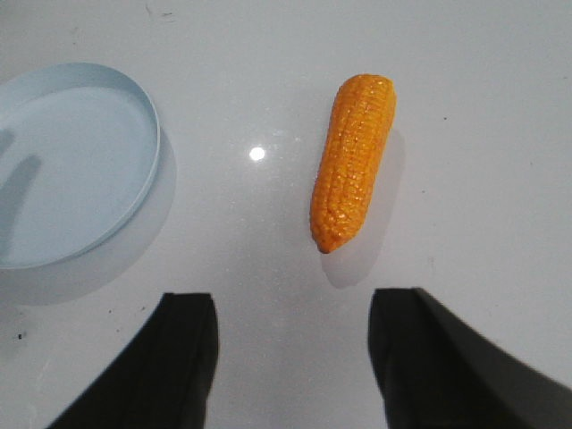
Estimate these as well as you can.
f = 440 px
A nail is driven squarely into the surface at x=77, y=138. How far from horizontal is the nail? 89°
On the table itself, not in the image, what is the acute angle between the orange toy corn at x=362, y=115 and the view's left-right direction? 71°
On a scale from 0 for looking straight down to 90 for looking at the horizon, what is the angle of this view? 24°
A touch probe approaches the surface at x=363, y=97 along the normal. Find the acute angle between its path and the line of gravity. 2°
